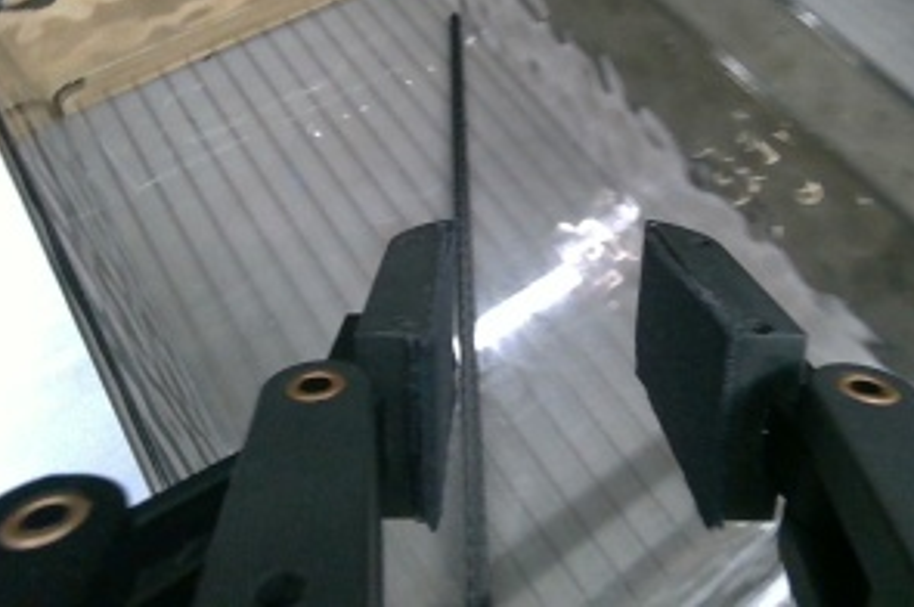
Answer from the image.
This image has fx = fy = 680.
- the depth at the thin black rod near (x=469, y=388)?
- The thin black rod near (x=469, y=388) sits 7.8 inches from the camera.
